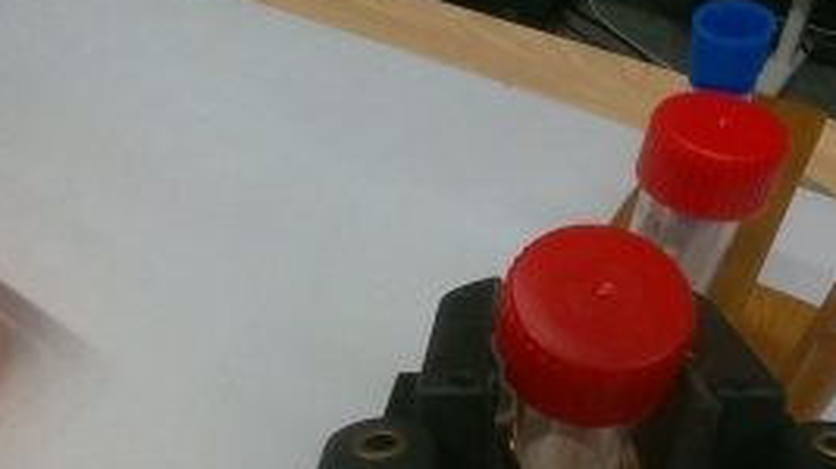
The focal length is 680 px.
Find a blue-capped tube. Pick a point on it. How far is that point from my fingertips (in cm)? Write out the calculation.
Where the fingertips would meet: pixel (556, 342), depth: about 11.2 cm
Blue-capped tube: pixel (731, 45), depth: about 13.7 cm
Ahead = object depth - fingertip depth = 13.7 - 11.2 = 2.5 cm
Right of the fingertips: about 3.7 cm
Down from the fingertips: about -5.8 cm
Total distance = sqrt(ahead^2 + right^2 + down^2) = sqrt(2.5^2 + 3.7^2 + (-5.8)^2) = 7.3 cm
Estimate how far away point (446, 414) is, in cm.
7.4
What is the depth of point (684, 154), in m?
0.10
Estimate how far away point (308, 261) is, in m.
0.27
